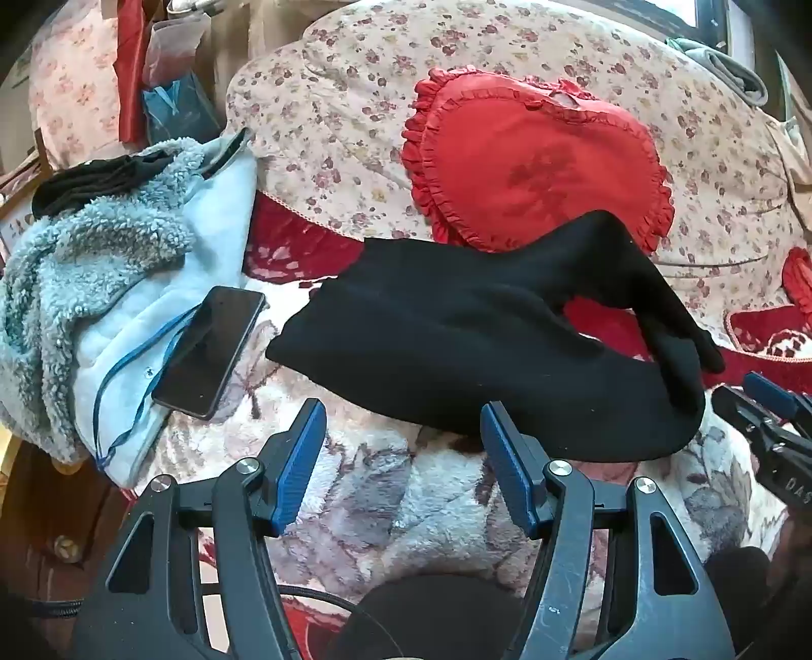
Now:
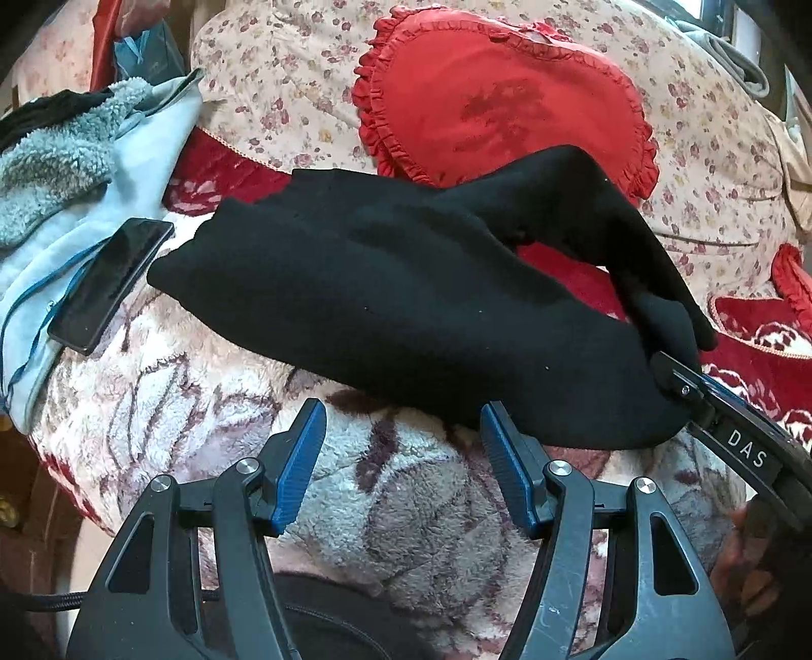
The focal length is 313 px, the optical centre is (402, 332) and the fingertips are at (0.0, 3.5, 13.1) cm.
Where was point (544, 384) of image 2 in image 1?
[584, 416]
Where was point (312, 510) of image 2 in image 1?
[448, 522]
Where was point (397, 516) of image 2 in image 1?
[503, 518]
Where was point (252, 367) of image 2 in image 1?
[392, 428]
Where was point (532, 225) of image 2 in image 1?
[573, 289]
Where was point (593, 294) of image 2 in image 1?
[622, 339]
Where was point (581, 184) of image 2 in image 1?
[610, 246]
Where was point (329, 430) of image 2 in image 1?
[452, 465]
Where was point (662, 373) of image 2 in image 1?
[676, 397]
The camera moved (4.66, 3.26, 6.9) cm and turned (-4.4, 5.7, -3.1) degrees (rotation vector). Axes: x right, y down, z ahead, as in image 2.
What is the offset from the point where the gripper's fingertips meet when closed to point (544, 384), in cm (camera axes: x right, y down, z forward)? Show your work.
Match in image 1: (584, 416)
Lens distortion: too large to triangulate
Depth by eye ≈ 15.2 cm
Right of the camera ≈ 7.5 cm
Down from the camera ≈ 2.7 cm
From the fingertips = (right, down, depth) − fingertips = (7.5, 2.7, 15.2) − (0.0, 3.5, 13.1) = (7.5, -0.8, 2.1) cm
Is that point where the fingertips would close? no
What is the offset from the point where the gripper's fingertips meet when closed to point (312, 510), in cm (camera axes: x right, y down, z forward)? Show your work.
Match in image 1: (448, 522)
Lens distortion: too large to triangulate
Depth by eye ≈ 12.1 cm
Right of the camera ≈ -4.1 cm
Down from the camera ≈ 8.1 cm
From the fingertips = (right, down, depth) − fingertips = (-4.1, 8.1, 12.1) − (0.0, 3.5, 13.1) = (-4.1, 4.6, -1.0) cm
Is that point where the fingertips would close? no
